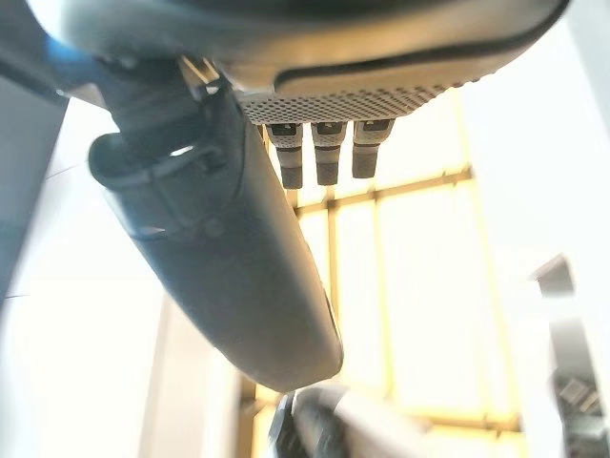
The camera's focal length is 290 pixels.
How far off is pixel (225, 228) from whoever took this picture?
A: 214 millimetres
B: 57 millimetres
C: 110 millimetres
B
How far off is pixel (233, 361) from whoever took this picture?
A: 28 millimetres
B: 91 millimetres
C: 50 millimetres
B
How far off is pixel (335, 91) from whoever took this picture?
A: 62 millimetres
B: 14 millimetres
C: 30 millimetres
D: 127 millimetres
A
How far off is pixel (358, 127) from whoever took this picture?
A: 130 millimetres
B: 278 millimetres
A
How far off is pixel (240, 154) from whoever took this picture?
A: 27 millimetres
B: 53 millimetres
B
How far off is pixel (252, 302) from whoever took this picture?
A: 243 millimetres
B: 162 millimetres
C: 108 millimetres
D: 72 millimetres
D
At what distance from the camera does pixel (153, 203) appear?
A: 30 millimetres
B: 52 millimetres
B
